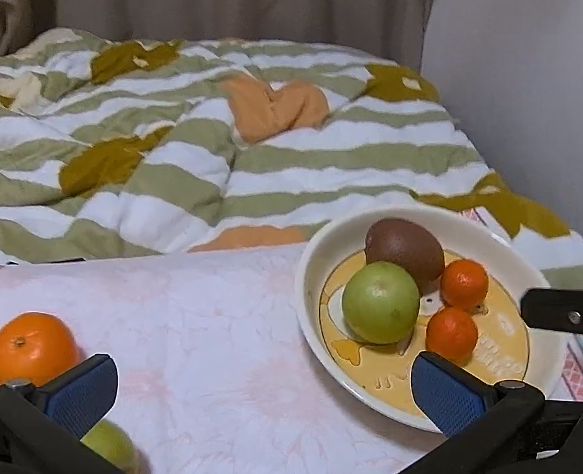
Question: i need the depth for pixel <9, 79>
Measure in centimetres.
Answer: 91.0 cm

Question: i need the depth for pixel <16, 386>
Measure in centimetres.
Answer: 9.4 cm

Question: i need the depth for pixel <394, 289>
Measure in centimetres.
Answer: 28.8 cm

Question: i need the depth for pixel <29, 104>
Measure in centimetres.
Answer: 87.6 cm

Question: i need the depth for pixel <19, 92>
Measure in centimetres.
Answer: 89.0 cm

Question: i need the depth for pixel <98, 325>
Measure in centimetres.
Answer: 30.1 cm

